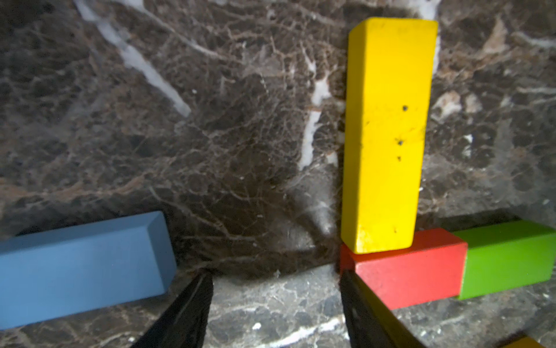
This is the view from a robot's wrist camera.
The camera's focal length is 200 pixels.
Seen from the wrist camera, the blue block near (81, 268) sits off the gripper axis vertically, at 2.5 centimetres up.
Looking through the wrist camera, the vertical separation between the gripper's forward line and the red block near (409, 268) is 0.7 centimetres up.
In the gripper's camera frame, the direction toward the yellow stem is up.
The horizontal offset in the image from the tool tip to the blue block near (81, 268) is 7.1 centimetres to the left.
The forward distance from the fingertips along the tool axis to the yellow stem is 1.3 centimetres.
